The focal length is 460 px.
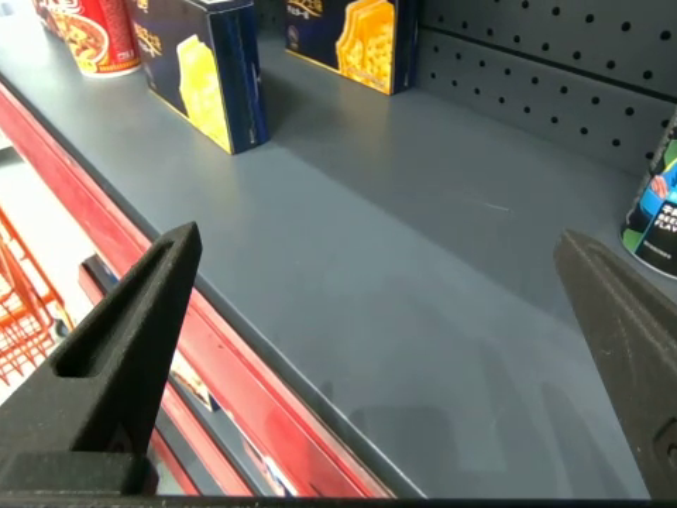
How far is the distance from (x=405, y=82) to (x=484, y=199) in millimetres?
176

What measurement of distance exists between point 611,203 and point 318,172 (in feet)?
0.703

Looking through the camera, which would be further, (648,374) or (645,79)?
(645,79)

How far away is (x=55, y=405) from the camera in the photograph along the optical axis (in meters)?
0.071

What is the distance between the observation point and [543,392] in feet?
0.732

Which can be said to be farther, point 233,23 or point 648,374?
point 233,23

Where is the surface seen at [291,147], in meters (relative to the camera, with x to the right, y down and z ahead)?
(-0.038, -0.087, 0.374)

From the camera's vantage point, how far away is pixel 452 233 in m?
0.302

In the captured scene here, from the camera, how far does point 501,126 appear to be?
15.76 inches

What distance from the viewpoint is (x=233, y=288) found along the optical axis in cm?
26.9

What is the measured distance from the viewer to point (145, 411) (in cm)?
9.0

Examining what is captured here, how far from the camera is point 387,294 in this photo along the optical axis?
10.46 inches

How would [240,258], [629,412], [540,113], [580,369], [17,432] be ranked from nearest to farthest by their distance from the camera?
1. [17,432]
2. [629,412]
3. [580,369]
4. [240,258]
5. [540,113]

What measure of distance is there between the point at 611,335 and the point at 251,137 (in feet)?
1.021

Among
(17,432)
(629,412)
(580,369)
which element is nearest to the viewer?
(17,432)

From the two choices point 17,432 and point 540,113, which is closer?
point 17,432

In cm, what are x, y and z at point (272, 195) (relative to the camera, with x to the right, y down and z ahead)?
(-4.7, -4.2, 32.9)

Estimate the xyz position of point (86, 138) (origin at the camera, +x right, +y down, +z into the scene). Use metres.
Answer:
(-0.207, -0.095, 0.380)

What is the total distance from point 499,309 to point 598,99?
0.686ft

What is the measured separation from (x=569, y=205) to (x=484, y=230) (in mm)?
72

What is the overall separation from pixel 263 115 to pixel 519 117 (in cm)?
22.1

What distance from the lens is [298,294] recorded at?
0.871 ft

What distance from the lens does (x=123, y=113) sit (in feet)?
1.350
